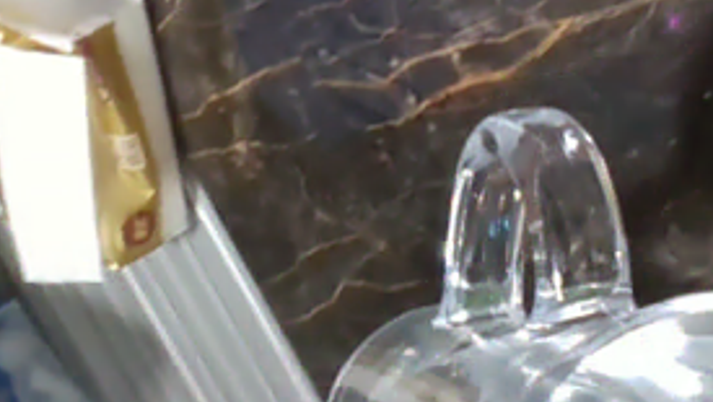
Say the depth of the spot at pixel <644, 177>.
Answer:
roughly 0.403 m
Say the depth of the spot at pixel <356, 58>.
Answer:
roughly 0.454 m
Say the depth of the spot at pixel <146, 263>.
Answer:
roughly 0.620 m
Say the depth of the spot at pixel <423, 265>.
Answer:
roughly 0.487 m
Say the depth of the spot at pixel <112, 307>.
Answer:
roughly 0.663 m
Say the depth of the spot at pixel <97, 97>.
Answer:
roughly 0.493 m
